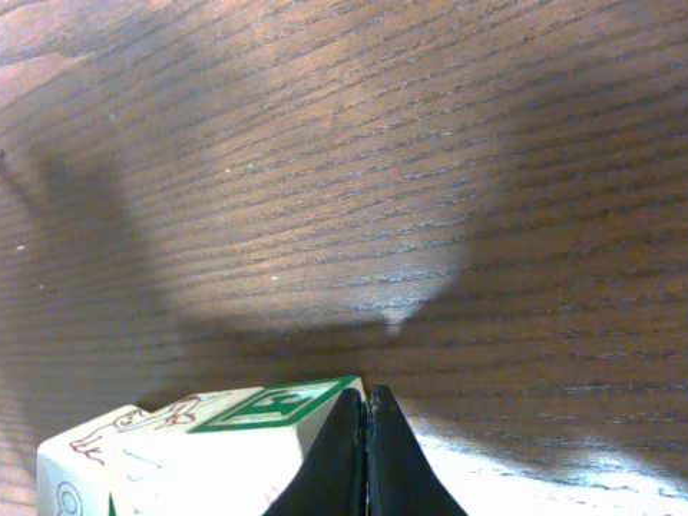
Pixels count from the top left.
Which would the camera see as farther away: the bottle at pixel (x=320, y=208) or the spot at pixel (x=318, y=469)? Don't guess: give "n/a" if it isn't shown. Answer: n/a
Where in the image do you see any white green-marked wooden cube, and how far from the camera (in centimetres)? Don't guess: give "n/a" if it isn't shown. Answer: (x=261, y=410), 10.1 centimeters
the depth at the spot at pixel (x=350, y=217)? Answer: About 10.7 centimeters
